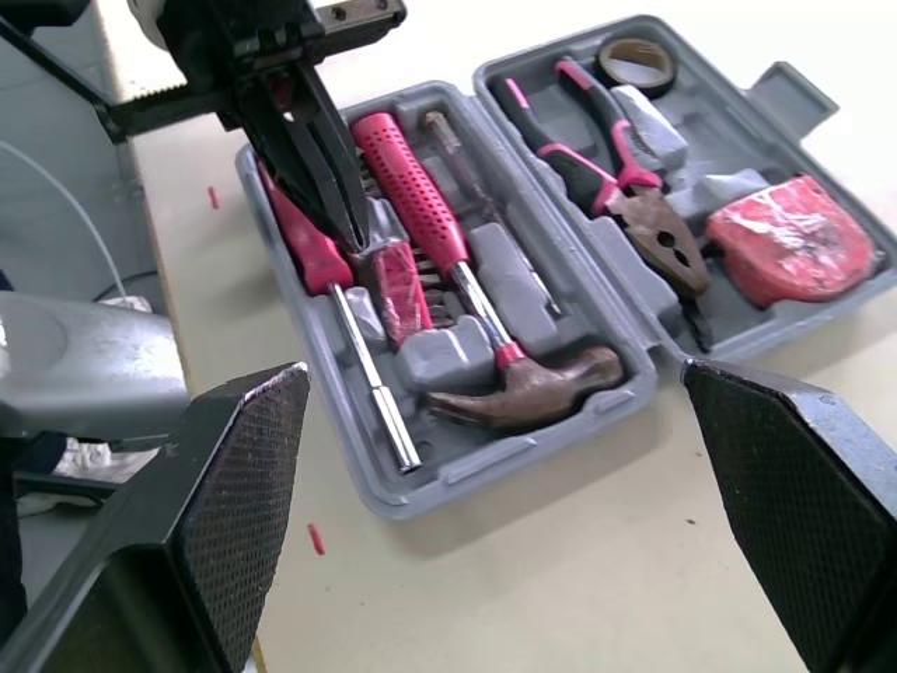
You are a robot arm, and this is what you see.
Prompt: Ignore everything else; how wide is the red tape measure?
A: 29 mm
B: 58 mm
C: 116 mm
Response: B

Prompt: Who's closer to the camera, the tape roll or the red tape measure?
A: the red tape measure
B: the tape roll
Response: A

